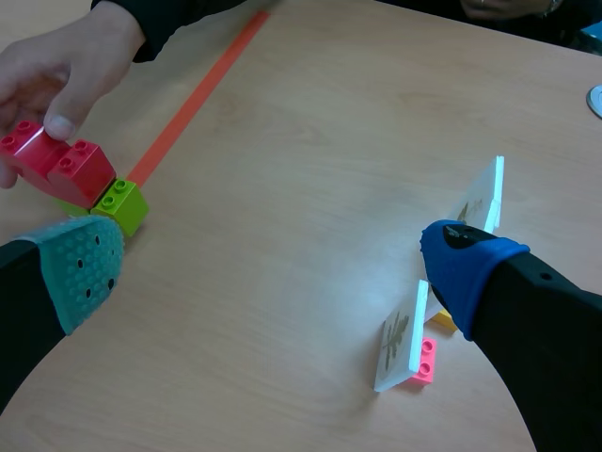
Tell me the distance from the viewpoint to the point at (104, 347). A rough figure will do. Say it as you would aloud.

Eleven inches

How far is the point at (336, 311) from me, looking through this camera? A rough figure will do. Say it as you would aloud.

Twelve inches

Give the depth of the point at (173, 402) relative to the camera. A rough figure will do. Say it as you would aloud.

Eleven inches

Using depth, how far is the point at (571, 314) from the point at (104, 347)? A rough figure will do. Say it as you would aloud.

Twelve inches

